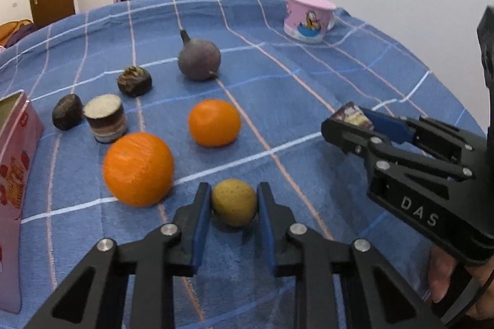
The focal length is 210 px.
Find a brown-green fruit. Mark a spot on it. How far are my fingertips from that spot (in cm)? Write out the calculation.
Where the fingertips would meet: pixel (233, 190), depth ≈ 13.1 cm
Brown-green fruit: pixel (234, 199), depth ≈ 10.7 cm
Forward = object depth - fingertip depth = 10.7 - 13.1 = -2.4 cm
Right of the fingertips ≈ 0.1 cm
Down from the fingertips ≈ -0.2 cm
Total distance = sqrt(forward^2 + right^2 + down^2) = sqrt((-2.4)^2 + 0.1^2 + (-0.2)^2) = 2.4 cm
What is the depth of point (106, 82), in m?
0.221
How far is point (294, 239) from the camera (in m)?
0.072
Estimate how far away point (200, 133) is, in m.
0.150
